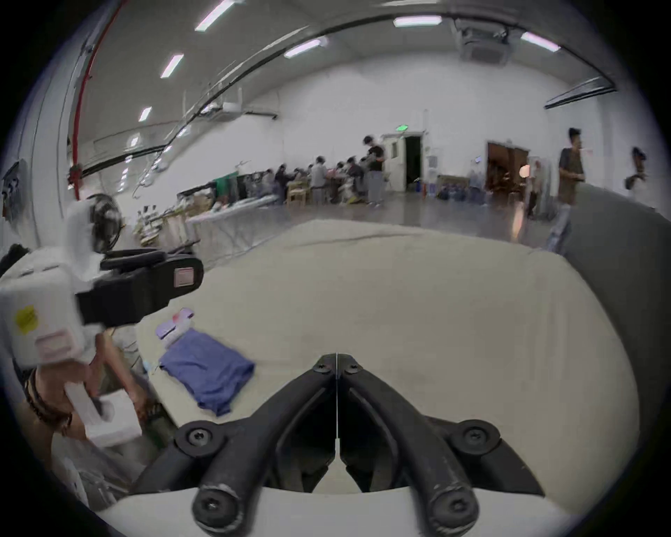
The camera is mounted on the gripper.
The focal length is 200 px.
Prompt: What's the distance from my viewpoint to the surface at (269, 192)? I need it in feet. No need to be exact.
Response: I'd estimate 19 feet.

Prompt: Give the depth of the surface at (283, 306) relative to the camera. I need it in feet. No need to be exact.
Response: Its depth is about 2 feet.

Prompt: For the log: distance between the surface at (378, 342) and the surface at (287, 191)? I need it in feet. No need to be exact.
Response: Around 19 feet, point to point.

